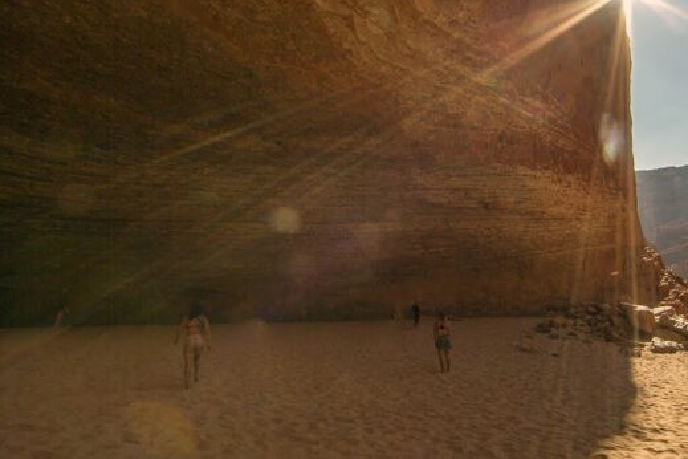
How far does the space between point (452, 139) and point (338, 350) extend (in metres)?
6.89

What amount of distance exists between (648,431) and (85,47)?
12.2 meters

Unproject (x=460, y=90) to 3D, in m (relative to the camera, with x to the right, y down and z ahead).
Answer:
(3.33, -3.91, 14.27)

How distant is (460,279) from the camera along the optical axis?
2120 centimetres

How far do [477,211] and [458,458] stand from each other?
12635mm

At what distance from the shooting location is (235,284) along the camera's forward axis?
22064mm

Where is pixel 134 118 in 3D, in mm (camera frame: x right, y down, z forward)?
(-4958, -2798, 13732)

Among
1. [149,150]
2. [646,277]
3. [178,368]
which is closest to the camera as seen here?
[178,368]

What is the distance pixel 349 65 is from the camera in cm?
1231

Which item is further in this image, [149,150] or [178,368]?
[149,150]

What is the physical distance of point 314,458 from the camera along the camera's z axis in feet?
21.2

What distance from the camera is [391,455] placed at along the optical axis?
261 inches

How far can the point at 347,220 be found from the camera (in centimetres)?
1883

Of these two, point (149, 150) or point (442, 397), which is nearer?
point (442, 397)

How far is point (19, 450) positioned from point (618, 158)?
22.0 m

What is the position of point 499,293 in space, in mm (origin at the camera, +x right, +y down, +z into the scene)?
(6377, 2510, 21168)

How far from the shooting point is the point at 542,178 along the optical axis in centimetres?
1756

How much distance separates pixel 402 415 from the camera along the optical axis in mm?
8455

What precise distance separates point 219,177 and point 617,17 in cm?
1713

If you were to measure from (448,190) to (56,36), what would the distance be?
448 inches

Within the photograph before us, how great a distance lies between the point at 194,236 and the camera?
19699 mm

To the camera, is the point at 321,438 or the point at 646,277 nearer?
the point at 321,438

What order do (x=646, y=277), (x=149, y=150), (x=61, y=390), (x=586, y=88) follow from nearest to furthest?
(x=61, y=390) → (x=149, y=150) → (x=586, y=88) → (x=646, y=277)
